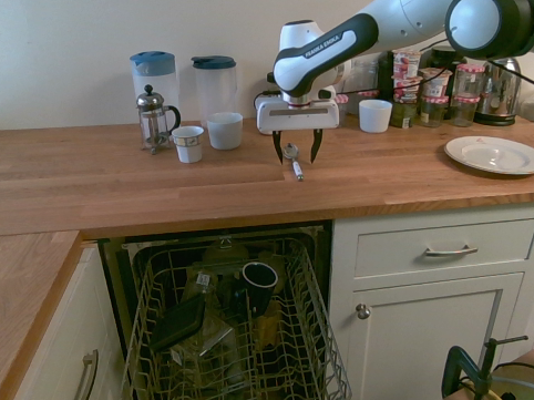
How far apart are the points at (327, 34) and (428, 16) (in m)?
0.18
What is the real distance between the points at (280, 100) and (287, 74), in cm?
18.2
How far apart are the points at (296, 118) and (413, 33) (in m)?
0.39
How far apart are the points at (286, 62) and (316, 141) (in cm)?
28.9
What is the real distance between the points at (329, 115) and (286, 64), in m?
0.24
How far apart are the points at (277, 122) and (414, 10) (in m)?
0.45
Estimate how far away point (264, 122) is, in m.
1.06
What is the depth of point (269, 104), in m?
1.04
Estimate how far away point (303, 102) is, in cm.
102.1
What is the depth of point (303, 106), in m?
1.04
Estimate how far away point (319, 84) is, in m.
0.90
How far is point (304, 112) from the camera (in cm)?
106.2
